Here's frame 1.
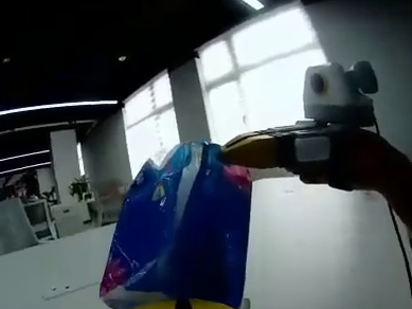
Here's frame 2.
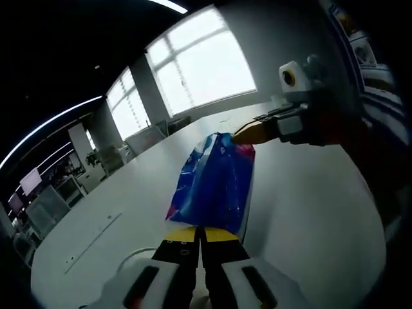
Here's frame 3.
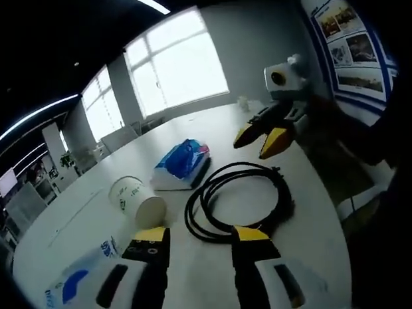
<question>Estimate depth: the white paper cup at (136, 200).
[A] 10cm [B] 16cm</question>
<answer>[B] 16cm</answer>
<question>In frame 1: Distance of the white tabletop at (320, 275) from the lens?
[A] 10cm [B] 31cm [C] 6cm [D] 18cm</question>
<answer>[B] 31cm</answer>
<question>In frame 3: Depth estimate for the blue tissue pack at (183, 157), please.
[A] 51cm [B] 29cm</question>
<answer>[B] 29cm</answer>
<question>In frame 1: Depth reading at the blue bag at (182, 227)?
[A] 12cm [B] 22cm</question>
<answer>[A] 12cm</answer>
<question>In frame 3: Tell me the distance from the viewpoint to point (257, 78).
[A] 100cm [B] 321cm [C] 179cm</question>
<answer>[C] 179cm</answer>
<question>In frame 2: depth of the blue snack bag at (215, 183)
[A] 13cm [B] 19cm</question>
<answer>[A] 13cm</answer>
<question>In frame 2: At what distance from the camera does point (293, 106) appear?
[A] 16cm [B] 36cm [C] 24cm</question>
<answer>[A] 16cm</answer>
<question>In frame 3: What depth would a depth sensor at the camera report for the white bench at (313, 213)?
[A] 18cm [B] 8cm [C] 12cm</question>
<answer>[C] 12cm</answer>
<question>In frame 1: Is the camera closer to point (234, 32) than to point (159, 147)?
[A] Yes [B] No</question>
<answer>[A] Yes</answer>
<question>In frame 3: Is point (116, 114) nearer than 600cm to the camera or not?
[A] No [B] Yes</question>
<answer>[B] Yes</answer>
